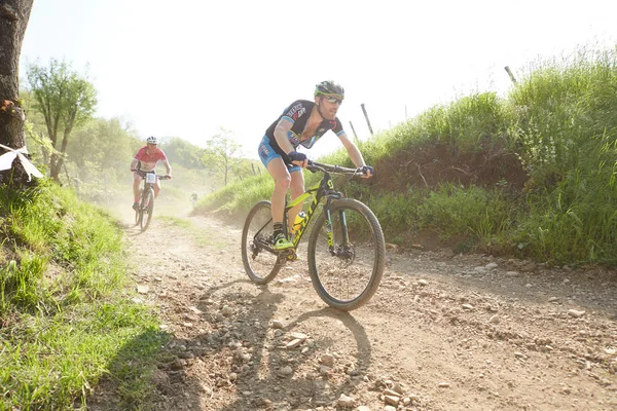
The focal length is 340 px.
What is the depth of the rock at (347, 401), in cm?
215.6
